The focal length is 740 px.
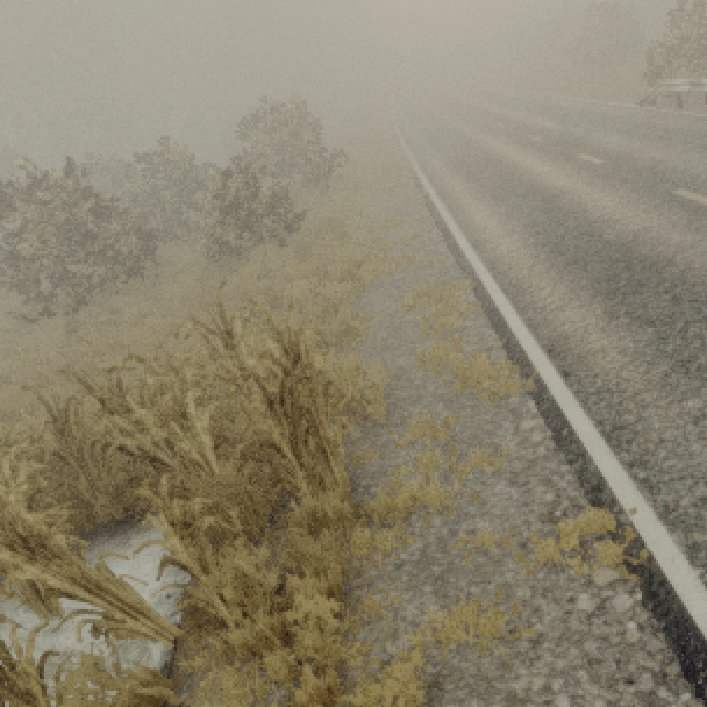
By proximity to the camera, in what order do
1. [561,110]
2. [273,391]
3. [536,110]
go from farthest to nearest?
[536,110] > [561,110] > [273,391]

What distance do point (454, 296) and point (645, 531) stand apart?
6577mm

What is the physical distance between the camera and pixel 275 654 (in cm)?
539

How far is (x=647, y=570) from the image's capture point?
482 centimetres

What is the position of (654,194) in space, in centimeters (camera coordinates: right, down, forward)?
(524, -276, 1257)

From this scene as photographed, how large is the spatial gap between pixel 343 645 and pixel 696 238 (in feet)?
25.0

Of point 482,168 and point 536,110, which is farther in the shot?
point 536,110

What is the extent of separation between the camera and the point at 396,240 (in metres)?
16.4

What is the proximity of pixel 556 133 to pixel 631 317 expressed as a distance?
15.4 m

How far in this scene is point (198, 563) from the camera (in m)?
5.63

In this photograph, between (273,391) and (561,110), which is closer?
(273,391)

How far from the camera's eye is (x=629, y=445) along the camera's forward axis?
6.08 m

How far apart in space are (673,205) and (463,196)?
6.75 m

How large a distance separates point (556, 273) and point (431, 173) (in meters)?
13.0

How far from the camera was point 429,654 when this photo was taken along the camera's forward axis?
491 centimetres

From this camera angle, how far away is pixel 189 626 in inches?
246

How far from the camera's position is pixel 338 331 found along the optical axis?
1106cm

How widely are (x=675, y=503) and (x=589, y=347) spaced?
2.98m

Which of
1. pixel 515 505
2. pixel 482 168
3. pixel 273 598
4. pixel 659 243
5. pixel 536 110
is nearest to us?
pixel 273 598

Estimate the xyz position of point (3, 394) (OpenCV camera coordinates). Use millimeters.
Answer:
(-6075, 705, 13391)

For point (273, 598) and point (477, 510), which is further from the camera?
point (477, 510)
